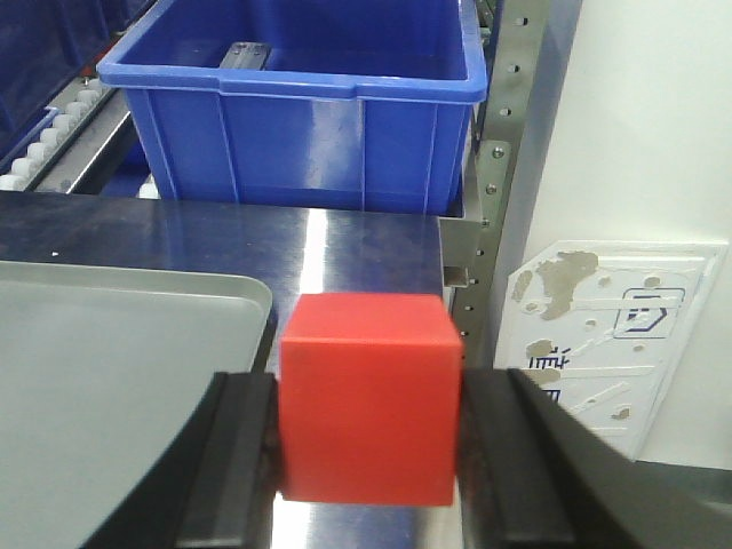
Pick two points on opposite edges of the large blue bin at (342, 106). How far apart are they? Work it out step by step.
Actual span ≈ 31.2 cm
Edge pixels: (130, 106), (471, 106)
Apparent span = 471 − 130 = 341 px
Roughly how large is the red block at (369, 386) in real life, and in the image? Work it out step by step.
Actual span ≈ 4.2 cm
Edge pixels: (366, 502), (373, 294)
Apparent span = √((373 − 366)² + (502 − 294)²) = 208 px
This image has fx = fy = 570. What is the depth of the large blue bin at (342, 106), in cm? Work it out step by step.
Depth = focal length × actual span / apparent span = 570 × 31.2 / 341 = 52.2 cm
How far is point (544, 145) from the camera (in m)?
0.760
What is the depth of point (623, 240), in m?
0.815
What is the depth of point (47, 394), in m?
0.364
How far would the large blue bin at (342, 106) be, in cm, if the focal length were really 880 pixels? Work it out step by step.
Depth = focal length × actual span / apparent span = 880 × 31.2 / 341 = 80.5 cm
